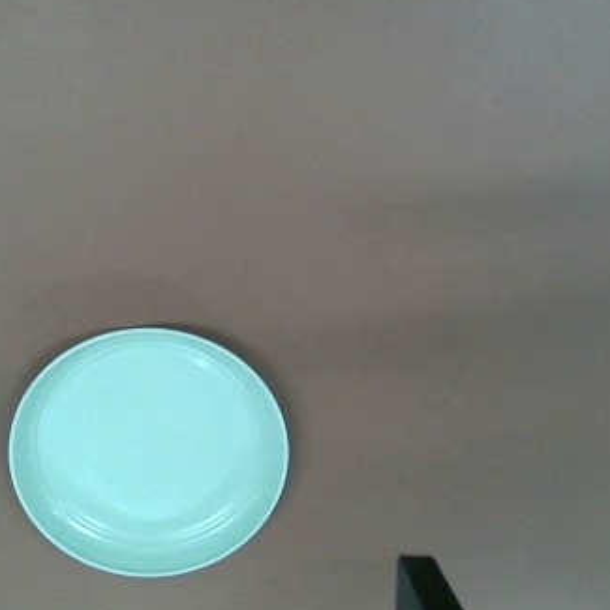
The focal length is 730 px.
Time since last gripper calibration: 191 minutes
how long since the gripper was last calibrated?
191 minutes
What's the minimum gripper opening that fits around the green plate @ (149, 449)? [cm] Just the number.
19.9
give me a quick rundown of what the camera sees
A round mint-green plate sits at the lower left on a plain grey-brown surface. A dark piece, probably part of the gripper, pokes in at the bottom edge. The rest of the surface is bare apart from some soft shadows.
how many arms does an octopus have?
eight arms
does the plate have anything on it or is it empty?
The plate is empty.
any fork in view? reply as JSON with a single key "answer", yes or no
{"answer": "no"}
